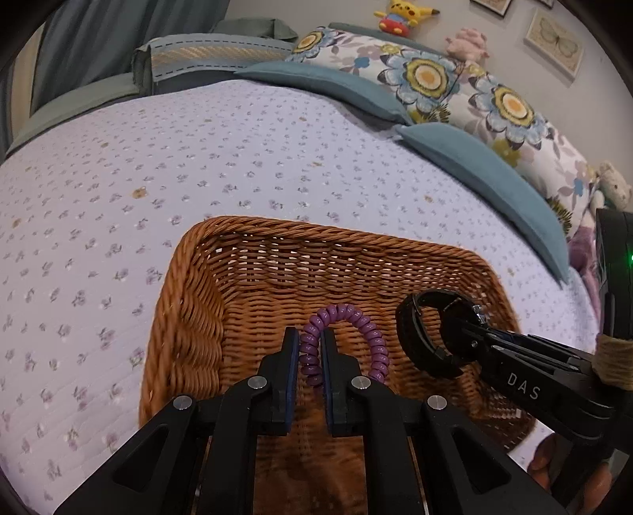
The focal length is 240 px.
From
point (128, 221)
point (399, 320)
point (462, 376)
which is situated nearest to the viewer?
point (399, 320)

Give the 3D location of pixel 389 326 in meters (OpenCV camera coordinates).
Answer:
(0.067, 0.048, 0.201)

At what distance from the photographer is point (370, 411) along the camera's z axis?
6.1 cm

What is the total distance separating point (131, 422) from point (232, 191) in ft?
0.862

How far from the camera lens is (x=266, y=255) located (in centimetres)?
17.9

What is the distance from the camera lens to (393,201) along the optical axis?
0.393m

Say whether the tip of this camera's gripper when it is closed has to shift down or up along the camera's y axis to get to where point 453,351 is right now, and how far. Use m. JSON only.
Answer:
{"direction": "down", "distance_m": 0.021}

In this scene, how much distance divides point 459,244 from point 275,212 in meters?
0.313

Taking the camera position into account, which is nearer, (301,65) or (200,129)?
(200,129)

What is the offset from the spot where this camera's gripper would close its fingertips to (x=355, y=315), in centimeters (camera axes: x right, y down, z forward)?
(2.5, -1.0, 0.2)

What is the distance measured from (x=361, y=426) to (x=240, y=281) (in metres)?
0.146

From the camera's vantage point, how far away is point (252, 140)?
0.381 metres

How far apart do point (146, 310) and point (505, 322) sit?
322 millimetres

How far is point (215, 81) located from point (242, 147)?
0.652 meters

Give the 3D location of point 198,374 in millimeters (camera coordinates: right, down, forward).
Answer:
(-66, 61, 124)

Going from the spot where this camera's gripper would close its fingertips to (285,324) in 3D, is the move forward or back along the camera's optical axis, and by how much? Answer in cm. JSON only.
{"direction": "forward", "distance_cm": 5.1}

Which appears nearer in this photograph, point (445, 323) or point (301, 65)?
point (445, 323)

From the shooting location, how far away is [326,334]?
109mm

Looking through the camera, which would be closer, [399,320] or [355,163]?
[399,320]

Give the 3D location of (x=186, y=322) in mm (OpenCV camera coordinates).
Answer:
(-70, 29, 123)

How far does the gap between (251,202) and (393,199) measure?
9.89 inches

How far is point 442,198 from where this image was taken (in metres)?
0.437

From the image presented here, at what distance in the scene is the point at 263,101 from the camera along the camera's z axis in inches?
21.28

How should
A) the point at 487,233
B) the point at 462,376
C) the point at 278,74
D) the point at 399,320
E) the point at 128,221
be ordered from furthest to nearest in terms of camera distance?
the point at 278,74
the point at 487,233
the point at 128,221
the point at 462,376
the point at 399,320

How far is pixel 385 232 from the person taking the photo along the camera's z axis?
0.303 meters

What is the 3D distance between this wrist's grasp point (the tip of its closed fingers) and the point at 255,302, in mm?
73

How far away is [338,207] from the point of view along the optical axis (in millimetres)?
308
